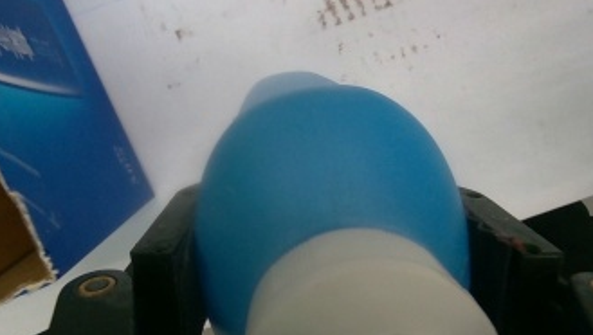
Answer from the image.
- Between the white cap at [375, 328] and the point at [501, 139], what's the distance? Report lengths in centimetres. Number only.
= 36.8
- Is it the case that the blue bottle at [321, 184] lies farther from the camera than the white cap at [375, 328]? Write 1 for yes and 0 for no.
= 1
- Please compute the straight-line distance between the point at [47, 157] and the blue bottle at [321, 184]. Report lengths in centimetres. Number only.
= 19.5
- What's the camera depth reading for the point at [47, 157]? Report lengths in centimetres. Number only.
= 21.0
